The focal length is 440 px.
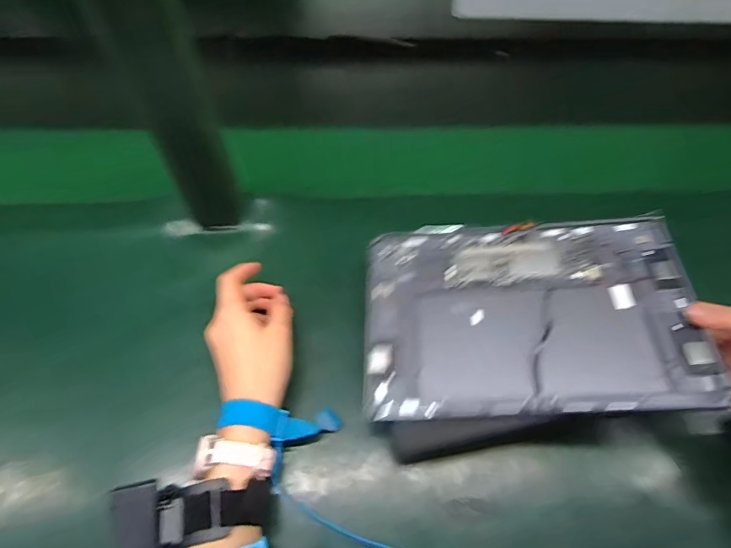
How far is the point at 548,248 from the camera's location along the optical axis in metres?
0.38

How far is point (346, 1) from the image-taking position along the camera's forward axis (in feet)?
3.39

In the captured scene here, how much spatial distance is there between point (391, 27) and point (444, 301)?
903 mm

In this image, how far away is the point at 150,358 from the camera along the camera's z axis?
2.292ft

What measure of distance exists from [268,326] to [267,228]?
14.3 cm

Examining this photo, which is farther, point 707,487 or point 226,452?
point 707,487

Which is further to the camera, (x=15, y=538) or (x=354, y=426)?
(x=15, y=538)

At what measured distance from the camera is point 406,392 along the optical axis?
33.8 centimetres

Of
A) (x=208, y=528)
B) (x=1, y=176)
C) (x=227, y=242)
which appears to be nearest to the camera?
(x=208, y=528)

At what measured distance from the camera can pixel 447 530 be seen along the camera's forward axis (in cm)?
32.3

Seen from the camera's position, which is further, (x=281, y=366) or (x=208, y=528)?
(x=281, y=366)

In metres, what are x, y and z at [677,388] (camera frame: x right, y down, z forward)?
(0.220, 0.081, 0.305)

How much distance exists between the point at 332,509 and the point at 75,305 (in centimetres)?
49.6

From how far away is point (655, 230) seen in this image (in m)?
0.37

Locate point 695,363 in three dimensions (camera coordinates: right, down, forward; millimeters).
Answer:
(236, 64, 307)

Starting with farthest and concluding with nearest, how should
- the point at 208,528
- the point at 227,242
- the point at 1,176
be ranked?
the point at 1,176 > the point at 227,242 > the point at 208,528

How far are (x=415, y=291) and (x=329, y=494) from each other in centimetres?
17.6

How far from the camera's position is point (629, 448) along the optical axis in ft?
1.21

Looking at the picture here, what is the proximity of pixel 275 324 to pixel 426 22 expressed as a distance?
2.964 feet

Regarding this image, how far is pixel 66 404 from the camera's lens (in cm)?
61.9

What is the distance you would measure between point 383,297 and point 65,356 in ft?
1.62

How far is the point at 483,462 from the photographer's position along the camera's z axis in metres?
0.35

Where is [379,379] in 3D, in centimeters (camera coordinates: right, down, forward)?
(1.1, 8.2, 34.2)
